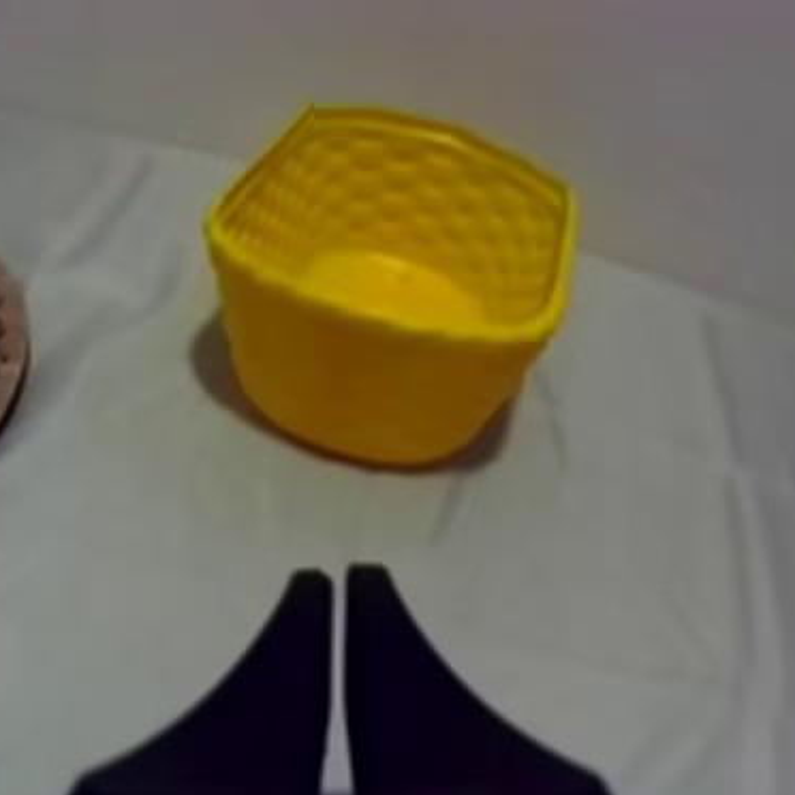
Prompt: What does the yellow basket measure across? In millimetres, please. Roughly is fine.
Response: 172 mm.

Prompt: What's the z-distance of the yellow basket from the camera? In millimetres, please. Roughly is fine.
Response: 555 mm.

